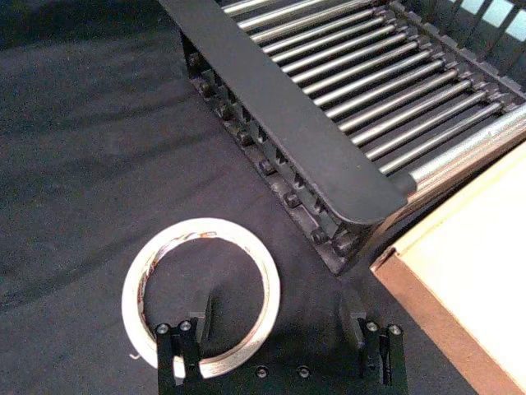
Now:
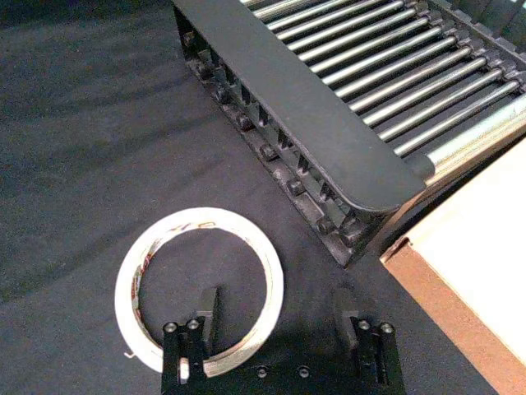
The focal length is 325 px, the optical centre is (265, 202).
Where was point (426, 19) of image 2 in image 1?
[415, 43]
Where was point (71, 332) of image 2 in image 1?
[79, 335]
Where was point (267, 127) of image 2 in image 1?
[266, 143]
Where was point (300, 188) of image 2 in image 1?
[296, 200]
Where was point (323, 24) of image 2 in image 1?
[317, 47]
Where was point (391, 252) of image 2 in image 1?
[380, 261]
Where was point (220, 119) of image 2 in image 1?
[222, 135]
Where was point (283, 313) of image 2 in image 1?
[280, 316]
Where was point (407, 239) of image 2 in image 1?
[394, 250]
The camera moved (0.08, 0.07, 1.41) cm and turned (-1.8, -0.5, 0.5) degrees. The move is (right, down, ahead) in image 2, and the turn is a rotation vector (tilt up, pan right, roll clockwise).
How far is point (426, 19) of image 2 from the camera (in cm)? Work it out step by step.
Same point in image 1: (415, 43)
Lens distortion: small
With the camera's turn undone = (415, 43) rotated by (1.8, 0.5, -0.5) degrees = (419, 28)
Parallax in y = 28 - 19 = 9 px, too small to triangulate
Estimated depth ≈ 29.2 cm
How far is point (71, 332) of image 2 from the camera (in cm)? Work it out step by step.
Same point in image 1: (79, 335)
Lens distortion: small
With the camera's turn undone = (79, 335) rotated by (1.8, 0.5, -0.5) degrees = (86, 324)
Parallax in x = 86 - 71 = 15 px
Pixels from centre = 86 - 265 = -179 px
Depth = (focal length × move right - pixels from centre × move ahead) / parallax = (325 × 0.08 - (-179) × 1.41) / 15 = (26 - (-252.39)) / 15 = 278.39 / 15 = 18.6 cm
